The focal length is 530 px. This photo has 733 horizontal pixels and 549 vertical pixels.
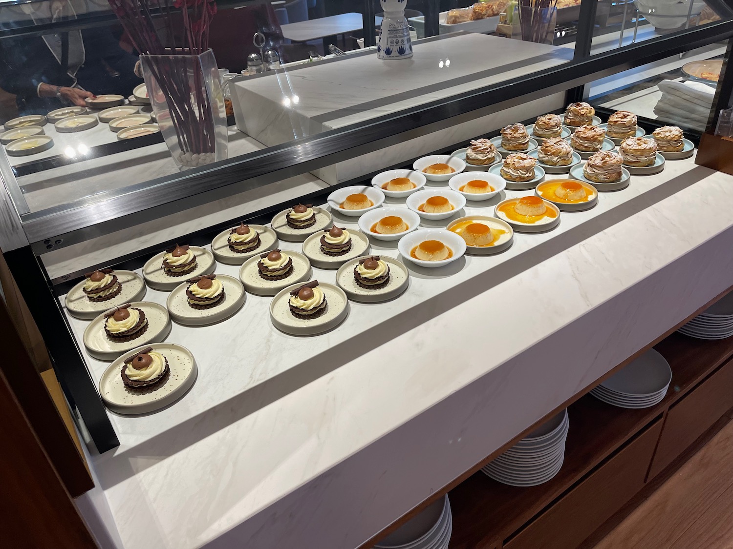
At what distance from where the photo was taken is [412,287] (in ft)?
4.35

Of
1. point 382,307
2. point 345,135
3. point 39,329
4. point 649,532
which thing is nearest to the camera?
point 39,329

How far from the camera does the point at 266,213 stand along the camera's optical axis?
5.29 ft

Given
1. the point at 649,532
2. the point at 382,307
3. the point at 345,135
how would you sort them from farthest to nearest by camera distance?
the point at 649,532, the point at 382,307, the point at 345,135

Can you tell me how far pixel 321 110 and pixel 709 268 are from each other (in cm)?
124

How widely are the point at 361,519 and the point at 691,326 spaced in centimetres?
147

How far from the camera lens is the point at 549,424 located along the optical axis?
147cm

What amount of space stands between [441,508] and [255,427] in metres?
0.58

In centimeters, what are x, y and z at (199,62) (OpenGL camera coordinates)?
(-33, 42, -104)

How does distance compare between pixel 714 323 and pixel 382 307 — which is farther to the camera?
pixel 714 323

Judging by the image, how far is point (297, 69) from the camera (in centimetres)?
153

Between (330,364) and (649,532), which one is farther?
(649,532)

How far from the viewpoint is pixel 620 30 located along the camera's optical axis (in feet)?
4.95

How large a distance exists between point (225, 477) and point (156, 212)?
47 centimetres

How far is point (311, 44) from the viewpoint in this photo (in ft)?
4.71

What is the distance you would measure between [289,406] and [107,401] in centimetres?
35

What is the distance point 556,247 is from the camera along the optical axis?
1462 mm

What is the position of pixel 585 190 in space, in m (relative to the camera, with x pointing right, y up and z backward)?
(0.69, 0.26, -1.65)

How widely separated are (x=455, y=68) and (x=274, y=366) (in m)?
0.99

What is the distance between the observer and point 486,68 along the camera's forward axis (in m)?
1.51

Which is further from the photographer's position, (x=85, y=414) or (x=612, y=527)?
(x=612, y=527)

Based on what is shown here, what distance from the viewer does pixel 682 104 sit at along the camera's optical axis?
1.99 meters

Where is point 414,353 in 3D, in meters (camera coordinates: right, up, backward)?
(0.10, -0.17, -1.14)
